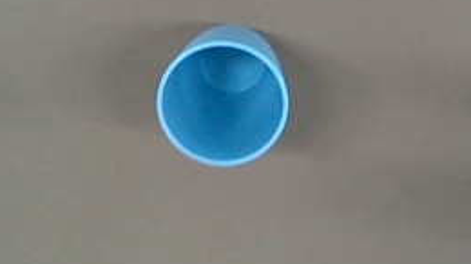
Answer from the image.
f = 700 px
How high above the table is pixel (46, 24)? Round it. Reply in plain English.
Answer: Its height is 0 cm.
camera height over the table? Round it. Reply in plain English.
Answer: It's 51 cm up.
